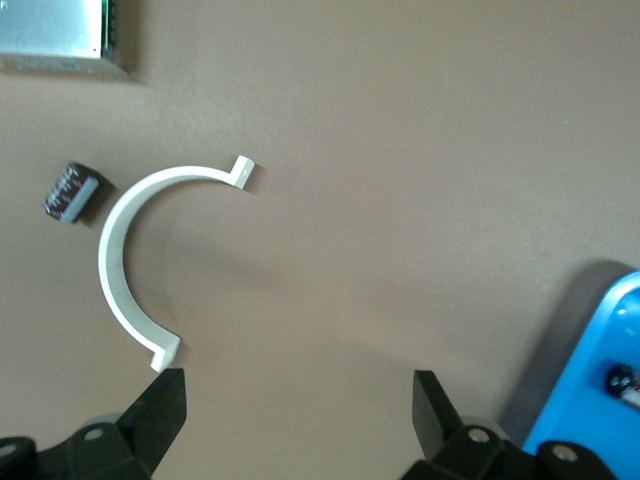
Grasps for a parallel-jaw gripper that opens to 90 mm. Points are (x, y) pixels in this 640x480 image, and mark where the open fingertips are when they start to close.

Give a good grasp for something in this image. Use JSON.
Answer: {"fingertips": [[63, 164], [103, 217]]}

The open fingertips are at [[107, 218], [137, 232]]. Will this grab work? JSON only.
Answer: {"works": true}

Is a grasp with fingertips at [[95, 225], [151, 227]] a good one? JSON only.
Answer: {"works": true}

